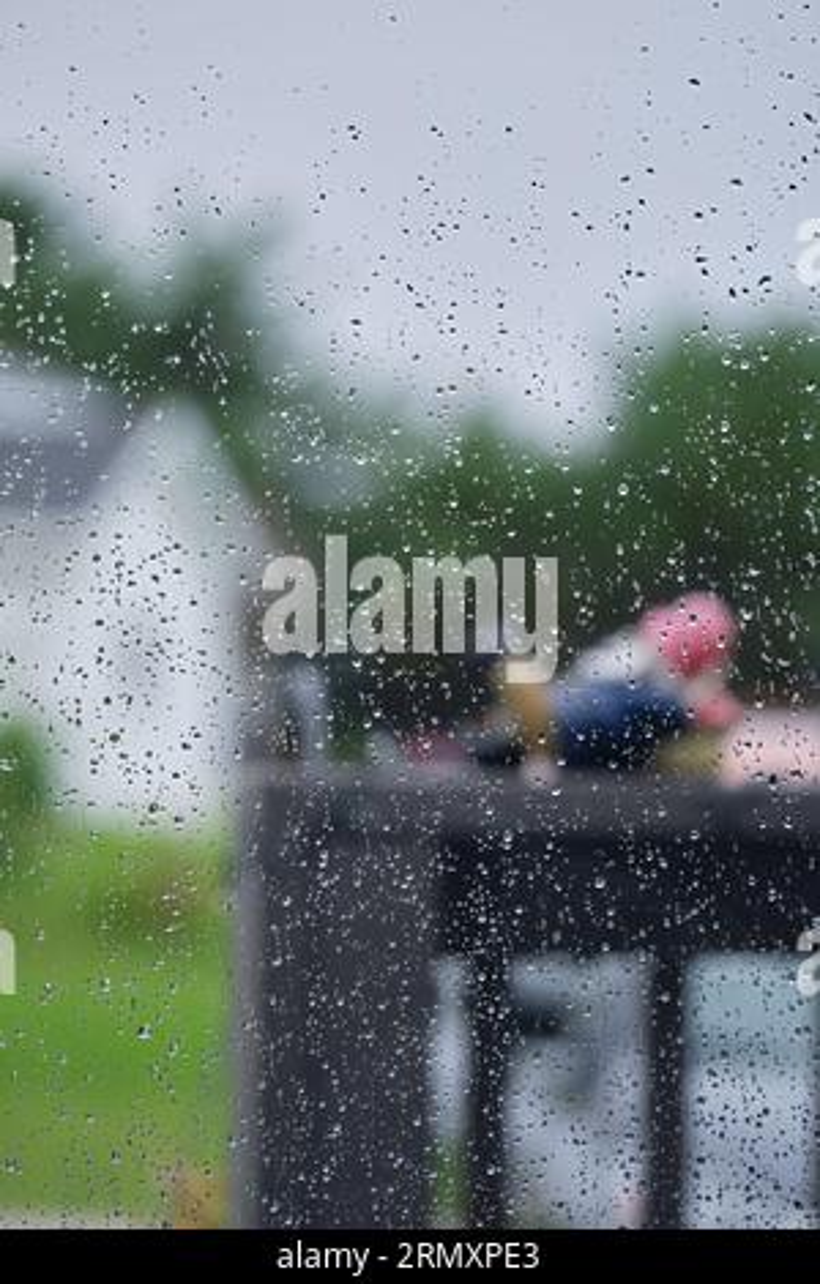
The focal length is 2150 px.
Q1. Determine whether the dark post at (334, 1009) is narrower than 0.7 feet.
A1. Yes.

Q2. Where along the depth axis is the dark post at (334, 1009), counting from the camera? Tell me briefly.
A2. About 5 feet.

